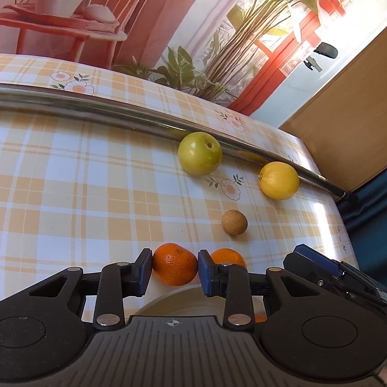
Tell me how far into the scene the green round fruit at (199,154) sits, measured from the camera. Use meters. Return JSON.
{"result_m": 0.225}
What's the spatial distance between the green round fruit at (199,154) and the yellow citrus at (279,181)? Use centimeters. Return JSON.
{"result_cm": 12.6}
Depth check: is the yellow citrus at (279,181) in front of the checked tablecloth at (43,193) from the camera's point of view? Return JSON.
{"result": false}
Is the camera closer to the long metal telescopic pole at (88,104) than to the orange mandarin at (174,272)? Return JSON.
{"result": false}
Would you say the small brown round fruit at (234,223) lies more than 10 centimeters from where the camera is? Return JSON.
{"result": true}
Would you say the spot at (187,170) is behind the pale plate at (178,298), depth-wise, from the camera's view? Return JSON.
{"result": true}
